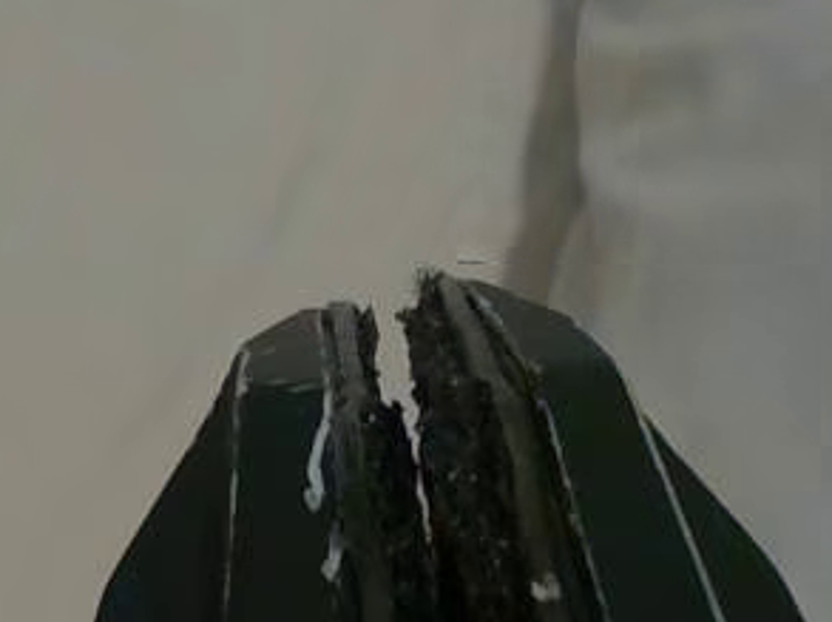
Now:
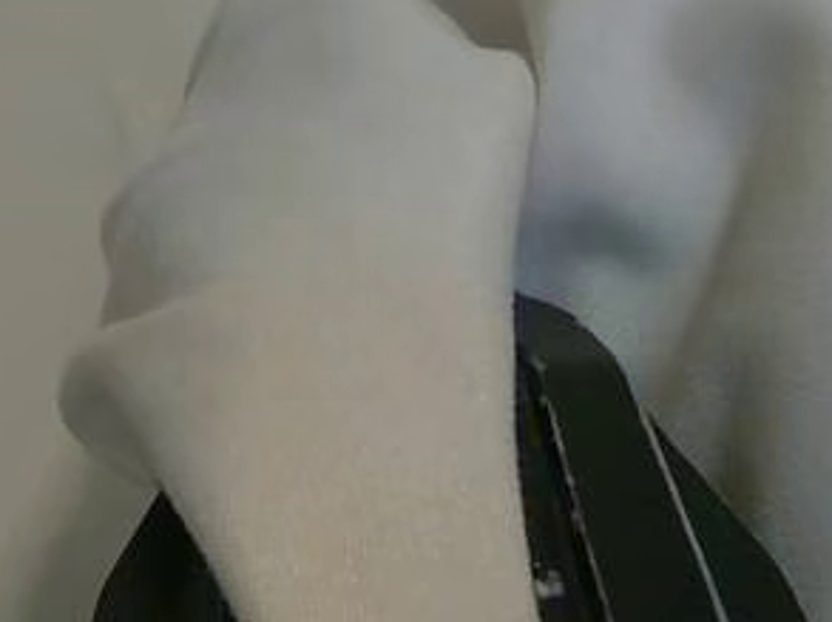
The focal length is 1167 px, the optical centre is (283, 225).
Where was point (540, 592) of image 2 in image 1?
on the gripper
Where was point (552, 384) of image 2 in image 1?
on the gripper
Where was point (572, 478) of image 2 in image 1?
on the gripper
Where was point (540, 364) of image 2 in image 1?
on the gripper
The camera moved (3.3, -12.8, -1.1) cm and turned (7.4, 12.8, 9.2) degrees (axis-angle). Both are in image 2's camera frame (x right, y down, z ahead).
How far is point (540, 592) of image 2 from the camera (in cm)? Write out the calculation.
Same point in image 1: it moves with the camera, so can't triangulate
Estimated depth: about 6.4 cm
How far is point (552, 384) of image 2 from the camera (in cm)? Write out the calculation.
Same point in image 1: it moves with the camera, so can't triangulate
Estimated depth: about 7.6 cm
